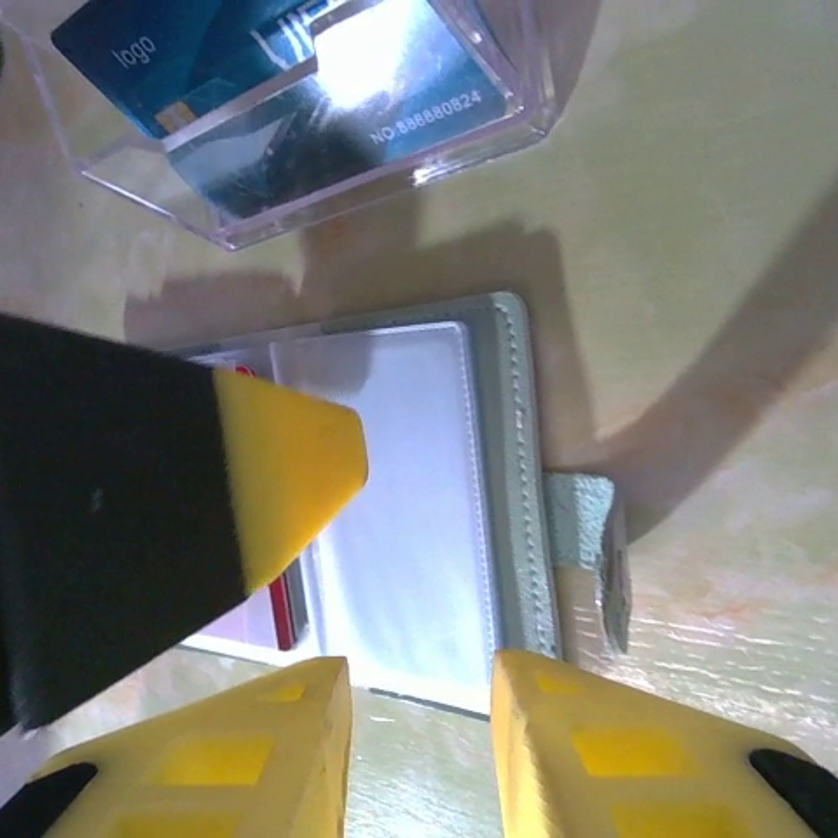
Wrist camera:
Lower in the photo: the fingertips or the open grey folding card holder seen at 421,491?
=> The fingertips.
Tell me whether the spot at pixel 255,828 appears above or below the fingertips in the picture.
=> Below.
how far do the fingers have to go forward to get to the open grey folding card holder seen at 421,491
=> 0.074 m.
